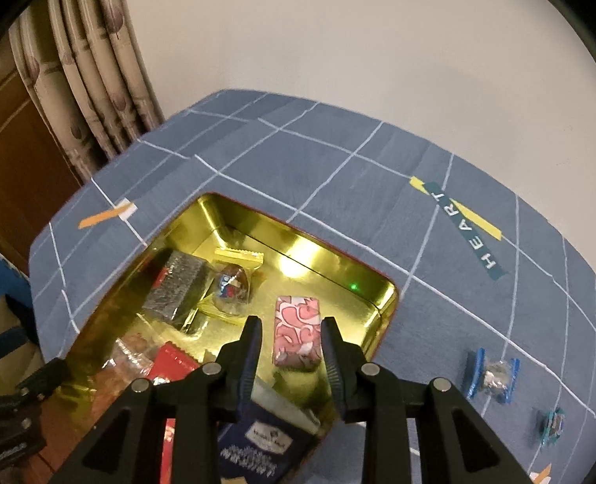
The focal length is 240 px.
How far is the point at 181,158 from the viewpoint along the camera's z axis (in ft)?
1.050

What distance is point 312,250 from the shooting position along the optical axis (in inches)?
6.86

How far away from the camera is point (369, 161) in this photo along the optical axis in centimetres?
29.0

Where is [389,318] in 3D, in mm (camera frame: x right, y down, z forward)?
(53, 44, 128)

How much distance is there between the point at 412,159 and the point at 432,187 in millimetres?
57

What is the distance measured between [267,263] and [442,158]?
294 mm

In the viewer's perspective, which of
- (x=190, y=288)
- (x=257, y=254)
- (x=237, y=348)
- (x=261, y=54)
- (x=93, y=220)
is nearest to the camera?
(x=237, y=348)

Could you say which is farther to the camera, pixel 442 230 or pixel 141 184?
pixel 141 184

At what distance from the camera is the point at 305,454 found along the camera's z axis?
0.105m

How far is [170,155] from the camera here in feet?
1.088

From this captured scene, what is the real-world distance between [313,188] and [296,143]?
9.9cm

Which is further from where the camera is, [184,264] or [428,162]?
[428,162]

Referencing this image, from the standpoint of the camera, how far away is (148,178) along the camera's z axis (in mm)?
302

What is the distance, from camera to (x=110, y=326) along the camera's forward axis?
147 millimetres

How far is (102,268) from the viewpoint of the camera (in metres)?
0.205

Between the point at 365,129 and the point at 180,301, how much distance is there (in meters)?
0.338

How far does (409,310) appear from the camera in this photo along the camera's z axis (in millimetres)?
179

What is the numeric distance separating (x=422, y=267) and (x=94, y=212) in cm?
43.7

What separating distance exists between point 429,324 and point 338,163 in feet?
0.693

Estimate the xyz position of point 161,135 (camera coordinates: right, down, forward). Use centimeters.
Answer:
(-26.0, -21.3, 38.2)

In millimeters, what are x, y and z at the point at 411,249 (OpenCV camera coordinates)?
(108, 6, 212)

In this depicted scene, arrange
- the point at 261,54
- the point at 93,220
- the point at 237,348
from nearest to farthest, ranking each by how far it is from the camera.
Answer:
the point at 237,348 < the point at 93,220 < the point at 261,54

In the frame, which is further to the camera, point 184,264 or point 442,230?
point 442,230
